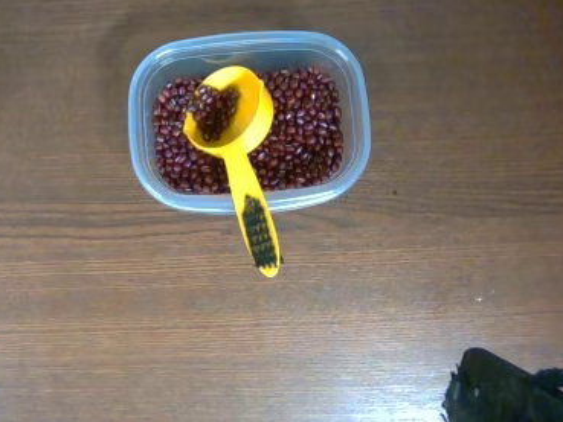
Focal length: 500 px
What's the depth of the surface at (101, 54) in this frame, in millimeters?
394 millimeters
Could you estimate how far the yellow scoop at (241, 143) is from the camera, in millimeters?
326 millimeters
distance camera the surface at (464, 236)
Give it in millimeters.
415 millimeters
